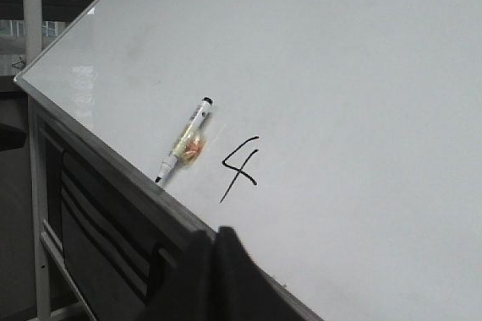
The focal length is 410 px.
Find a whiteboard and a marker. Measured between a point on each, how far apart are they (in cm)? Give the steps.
Whiteboard: pixel (340, 59), depth: about 48.8 cm
Marker: pixel (200, 112), depth: about 52.9 cm
Difference across the image: about 17.5 cm
Depth difference = 52.9 - 48.8 = 4.1 cm
Total distance = sqrt(difference across the image^2 + depth difference^2) = sqrt(17.5^2 + 4.1^2) = 18.0 cm
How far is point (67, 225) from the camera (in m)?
0.945
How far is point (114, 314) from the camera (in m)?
0.790
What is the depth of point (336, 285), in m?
0.346
